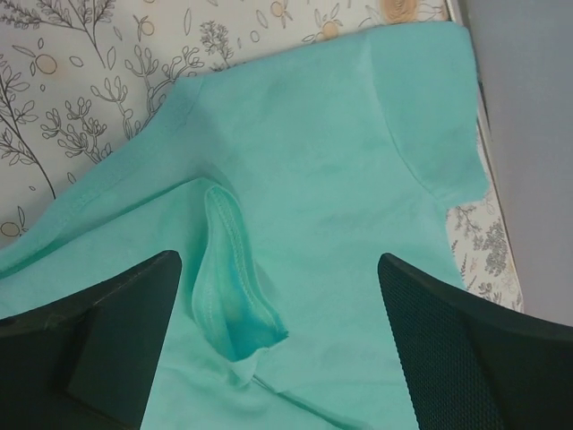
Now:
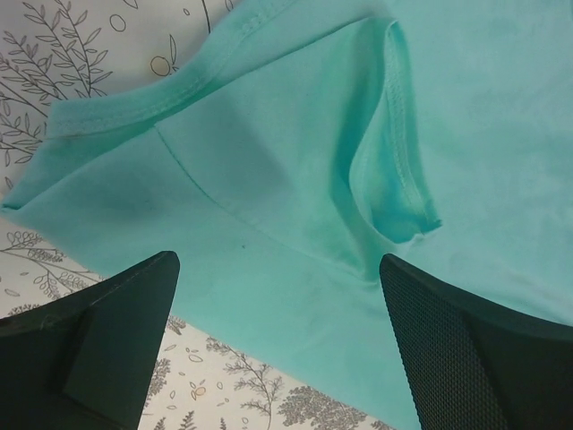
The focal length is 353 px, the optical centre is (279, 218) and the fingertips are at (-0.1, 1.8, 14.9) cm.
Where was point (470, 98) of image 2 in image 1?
[316, 223]
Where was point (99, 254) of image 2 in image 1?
out of view
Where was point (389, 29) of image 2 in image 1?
[209, 191]
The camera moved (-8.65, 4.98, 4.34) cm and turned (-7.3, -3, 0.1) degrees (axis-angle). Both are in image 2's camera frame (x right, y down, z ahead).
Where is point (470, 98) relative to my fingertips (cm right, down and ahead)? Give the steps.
Same point in image 1: (316, 223)
Lens distortion: small
Without the rotation = (316, 223) rotated by (7.3, 3, -0.1) degrees = (335, 178)
Parallax in x = 335 - 470 = -135 px
Pixels from centre = 335 - 279 = 56 px
Depth = (focal length * move right - pixels from centre * move ahead) / parallax = (353 * (-8.65) - 56 * 4.34) / (-135) = (-3053.45 - 243.04) / (-135) = -3296.49 / (-135) = 24.4 cm
Right of the camera ≈ 13.4 cm
Down from the camera ≈ -8.4 cm
Offset = (right, down, depth) - fingertips = (13.4, -8.4, 24.4) - (-0.1, 1.8, 14.9) = (13.5, -10.2, 9.5) cm
Between the fingers? no
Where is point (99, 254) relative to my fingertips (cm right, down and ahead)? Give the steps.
Same point in image 1: out of view, so can't triangulate
Depth ≈ 17.6 cm
Right of the camera = (x - centre x) * depth / focal length = (99 - 279) * 17.6 / 353 = -9.0 cm
Down from the camera = (y - centre y) * depth / focal length = (254 - 218) * 17.6 / 353 = 1.8 cm
Offset = (right, down, depth) - fingertips = (-9.0, 1.8, 17.6) - (-0.1, 1.8, 14.9) = (-8.9, 0.0, 2.7) cm
Between the fingers? no
